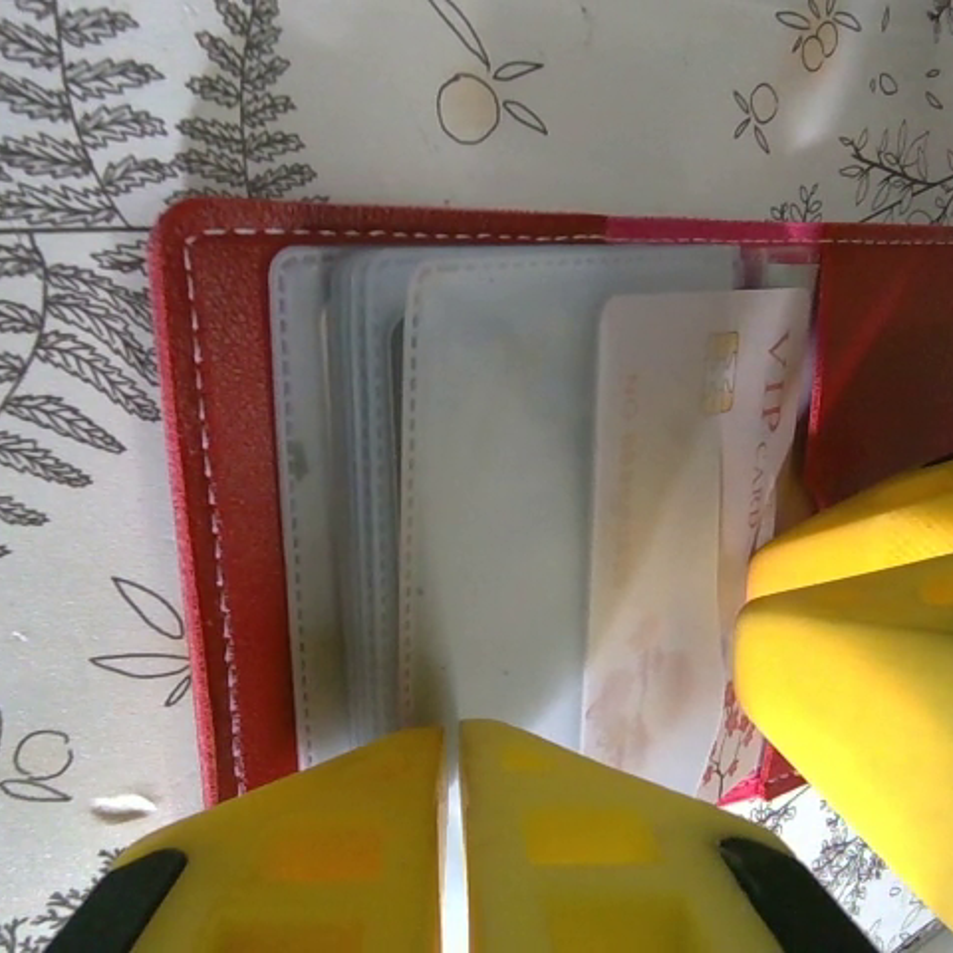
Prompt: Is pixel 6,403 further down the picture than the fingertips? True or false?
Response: False.

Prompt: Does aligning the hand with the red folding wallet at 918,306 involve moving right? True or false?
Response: True.

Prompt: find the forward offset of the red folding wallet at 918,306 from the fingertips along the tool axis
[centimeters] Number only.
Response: 7

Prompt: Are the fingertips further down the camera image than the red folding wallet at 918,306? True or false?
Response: True.

